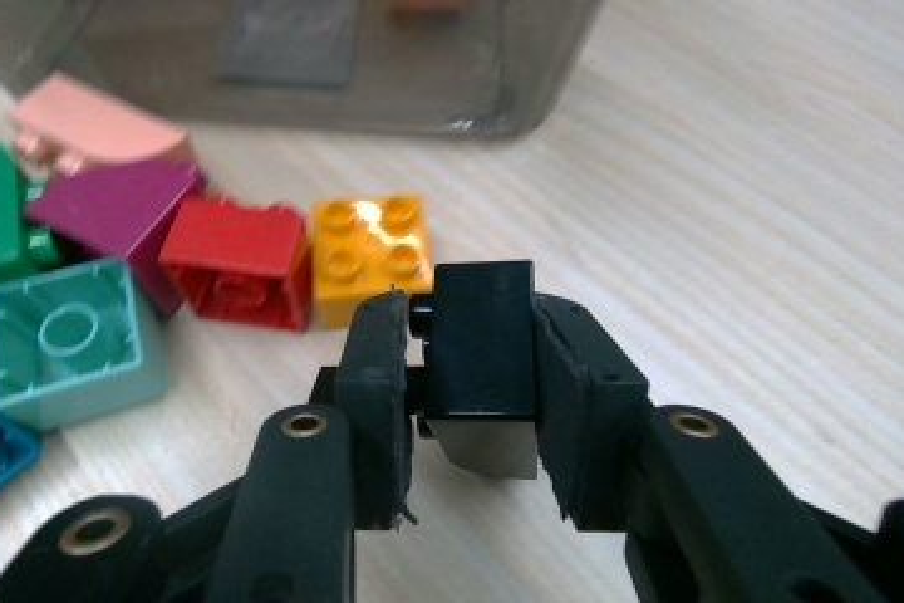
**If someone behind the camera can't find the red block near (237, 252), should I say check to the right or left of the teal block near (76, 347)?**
Right

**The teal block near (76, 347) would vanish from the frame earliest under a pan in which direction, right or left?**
Right

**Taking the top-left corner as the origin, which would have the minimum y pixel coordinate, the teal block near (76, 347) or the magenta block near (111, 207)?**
The magenta block

